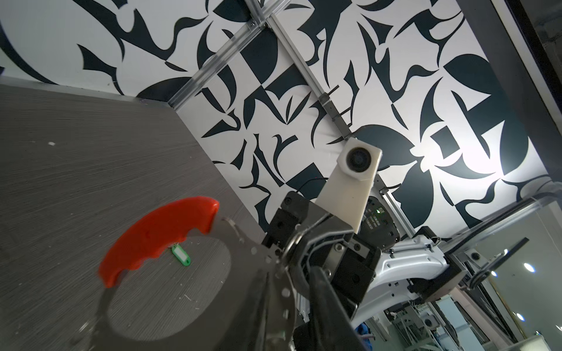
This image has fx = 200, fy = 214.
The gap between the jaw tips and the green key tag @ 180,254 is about 0.39 m.
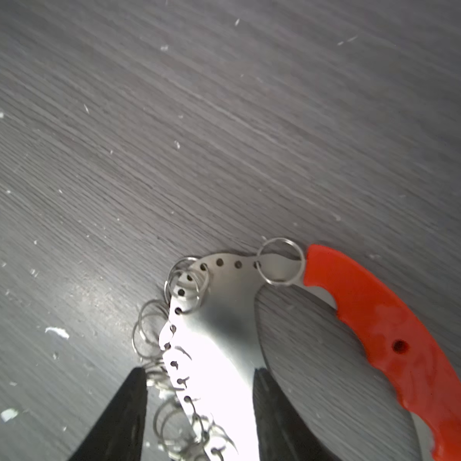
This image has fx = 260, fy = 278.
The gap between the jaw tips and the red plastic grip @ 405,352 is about 0.10 m.
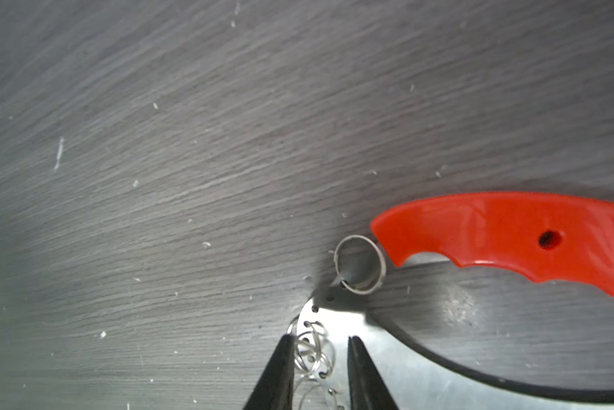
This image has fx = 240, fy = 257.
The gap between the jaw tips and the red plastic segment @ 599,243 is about 0.10 m.
